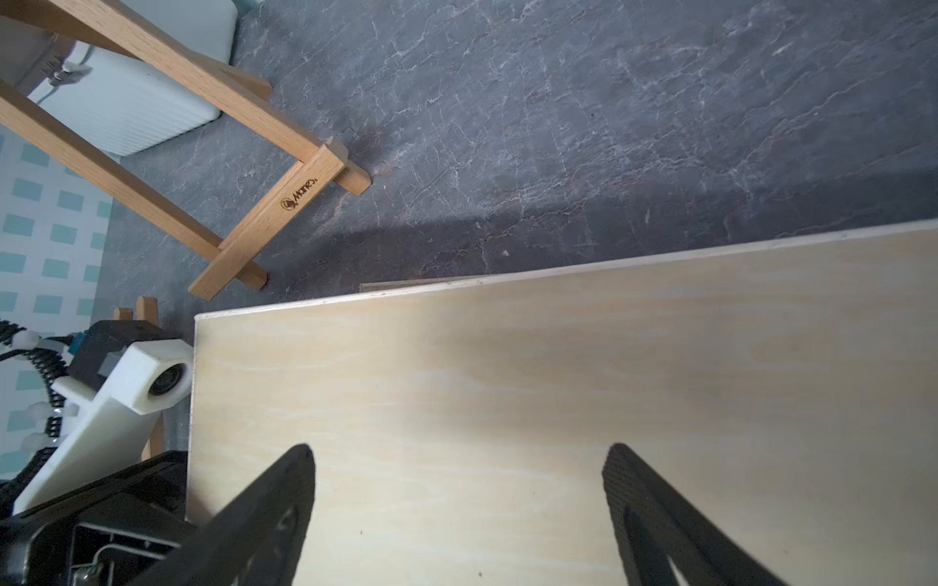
The horizontal and vertical correction to target the pale plywood board at (750, 361) is 4 inches right and 0 inches up.
